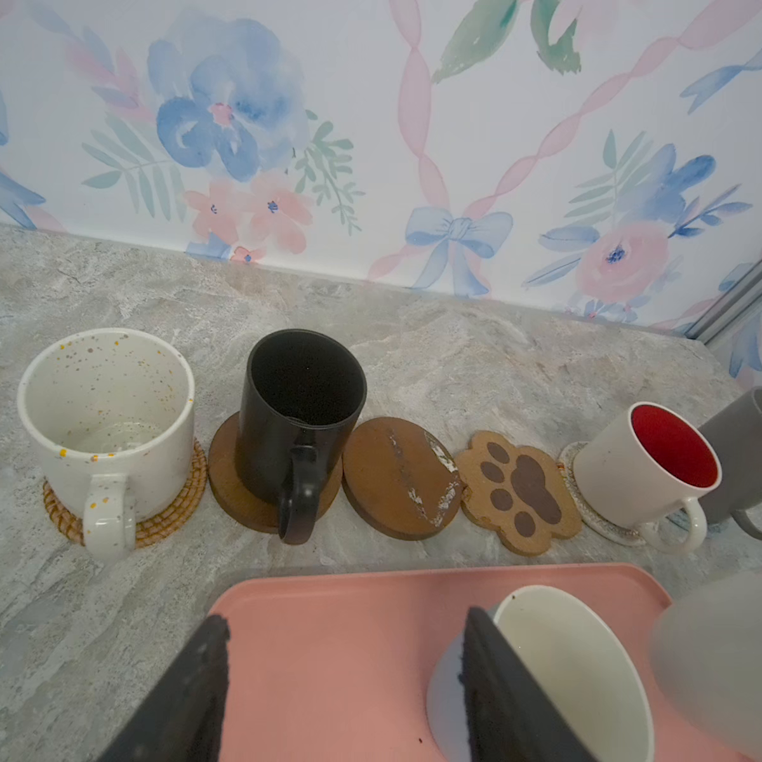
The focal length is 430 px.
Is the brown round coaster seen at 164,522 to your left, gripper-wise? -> Yes
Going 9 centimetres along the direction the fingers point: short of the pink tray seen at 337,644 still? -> Yes
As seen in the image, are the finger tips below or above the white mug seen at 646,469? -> Below
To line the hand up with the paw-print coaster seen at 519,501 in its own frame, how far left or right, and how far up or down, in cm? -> 16.5 centimetres right, 17.5 centimetres down
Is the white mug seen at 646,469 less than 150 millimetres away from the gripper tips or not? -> No
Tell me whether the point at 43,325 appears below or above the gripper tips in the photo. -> Above
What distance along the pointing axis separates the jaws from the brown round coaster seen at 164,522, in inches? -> 6.4 inches
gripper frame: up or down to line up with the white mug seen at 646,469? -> Down
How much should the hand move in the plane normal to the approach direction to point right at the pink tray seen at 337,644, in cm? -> 0.1 centimetres left, 17.9 centimetres down
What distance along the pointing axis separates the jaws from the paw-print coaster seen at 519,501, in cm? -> 24.2 centimetres
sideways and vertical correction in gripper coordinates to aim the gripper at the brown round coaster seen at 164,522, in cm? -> 12.2 centimetres left, 12.4 centimetres down
